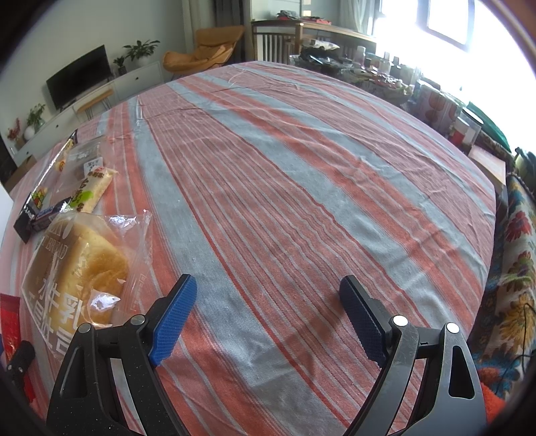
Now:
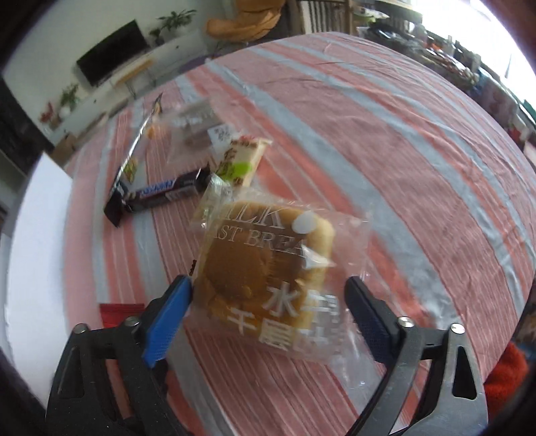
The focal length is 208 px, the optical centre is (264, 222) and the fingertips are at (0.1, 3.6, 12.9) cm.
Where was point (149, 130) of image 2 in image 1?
[60, 163]
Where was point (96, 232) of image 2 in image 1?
[16, 248]
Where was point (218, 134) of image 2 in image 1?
[90, 167]
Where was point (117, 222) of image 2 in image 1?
[26, 239]
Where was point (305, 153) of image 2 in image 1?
[142, 178]
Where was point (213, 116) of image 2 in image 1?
[94, 151]
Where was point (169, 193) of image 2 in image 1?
[50, 216]
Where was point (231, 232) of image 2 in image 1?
[46, 237]
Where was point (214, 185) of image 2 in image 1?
[61, 209]
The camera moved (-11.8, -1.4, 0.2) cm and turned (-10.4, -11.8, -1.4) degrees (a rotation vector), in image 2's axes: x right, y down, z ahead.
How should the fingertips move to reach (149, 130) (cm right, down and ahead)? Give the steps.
Same point in image 1: (60, 163)
Lens distortion: too large to triangulate
Estimated depth ≈ 23.7 cm
Right of the camera ≈ -16.1 cm
Down from the camera ≈ -12.8 cm
From the fingertips = (right, down, depth) - fingertips = (-16.1, -12.8, 23.7) - (0.1, 3.6, 12.9) = (-16.2, -16.4, 10.8) cm
Would the fingertips close on that exact spot? no
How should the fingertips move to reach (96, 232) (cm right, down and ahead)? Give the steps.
Same point in image 1: (16, 248)
Lens distortion: too large to triangulate
Estimated depth ≈ 19.2 cm
Right of the camera ≈ -20.7 cm
Down from the camera ≈ 1.3 cm
From the fingertips = (right, down, depth) - fingertips = (-20.7, 1.3, 19.2) - (0.1, 3.6, 12.9) = (-20.8, -2.3, 6.3) cm
Would the fingertips close on that exact spot? no
